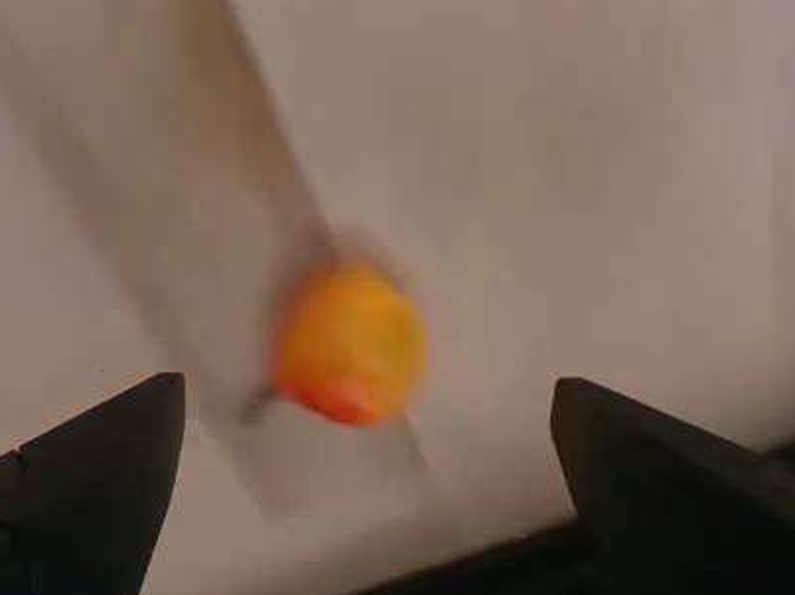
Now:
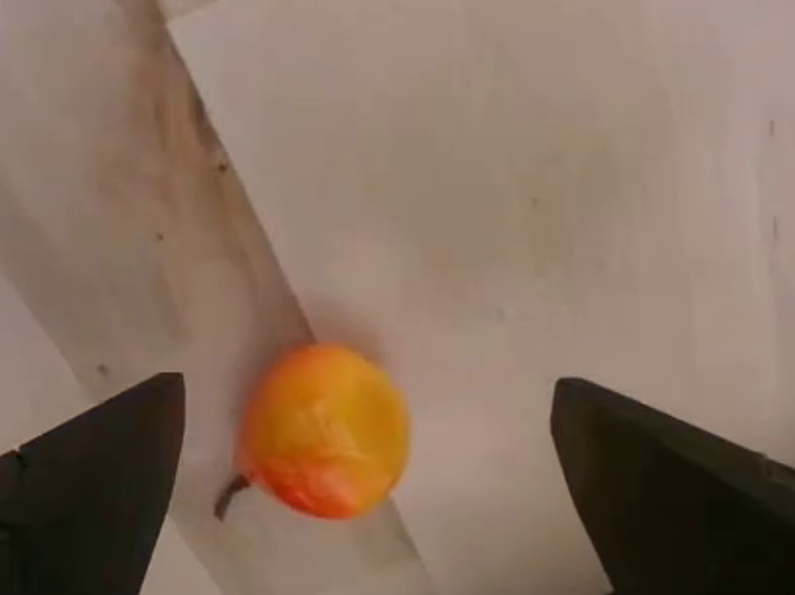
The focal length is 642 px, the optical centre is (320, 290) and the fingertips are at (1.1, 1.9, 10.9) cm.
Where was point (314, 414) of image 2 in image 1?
[338, 340]
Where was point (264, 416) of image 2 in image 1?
[292, 338]
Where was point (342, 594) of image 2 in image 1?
[357, 499]
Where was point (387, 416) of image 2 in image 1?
[406, 335]
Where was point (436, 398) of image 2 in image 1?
[452, 319]
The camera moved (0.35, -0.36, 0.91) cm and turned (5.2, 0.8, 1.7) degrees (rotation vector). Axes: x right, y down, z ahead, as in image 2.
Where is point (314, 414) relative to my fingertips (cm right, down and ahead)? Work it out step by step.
In image 1: (338, 340)
Lens distortion: small
Without the rotation = (338, 340) rotated by (-5.2, -0.8, -1.7) degrees = (332, 399)
Disparity in x = 332 - 314 = 18 px
Pixels from centre = 332 - 320 = 12 px
Depth = (focal length * move right - pixels from centre * move ahead) / disparity = (642 * 0.35 - 12 * 0.91) / 18 = (224.7 - 10.92) / 18 = 213.78 / 18 = 11.9 cm
Right of the camera = (x - centre x) * depth / focal length = (314 - 320) * 11.9 / 642 = -0.1 cm
Down from the camera = (y - centre y) * depth / focal length = (414 - 290) * 11.9 / 642 = 2.3 cm
Offset = (right, down, depth) - fingertips = (-0.1, 2.3, 11.9) - (1.1, 1.9, 10.9) = (-1.2, 0.4, 1.0) cm
If I closed now, would that point be between the fingertips? maybe
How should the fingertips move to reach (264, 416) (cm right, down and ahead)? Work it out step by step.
In image 1: (292, 338)
Lens distortion: small
Without the rotation = (292, 338) rotated by (-5.2, -0.8, -1.7) degrees = (285, 398)
Disparity in x = 285 - 264 = 21 px
Pixels from centre = 285 - 320 = -35 px
Depth = (focal length * move right - pixels from centre * move ahead) / disparity = (642 * 0.35 - (-35) * 0.91) / 21 = (224.7 - (-31.85)) / 21 = 256.55 / 21 = 12.2 cm
Right of the camera = (x - centre x) * depth / focal length = (264 - 320) * 12.2 / 642 = -1.1 cm
Down from the camera = (y - centre y) * depth / focal length = (416 - 290) * 12.2 / 642 = 2.4 cm
Offset = (right, down, depth) - fingertips = (-1.1, 2.4, 12.2) - (1.1, 1.9, 10.9) = (-2.2, 0.5, 1.3) cm
If I closed now, would that point be between the fingertips? maybe
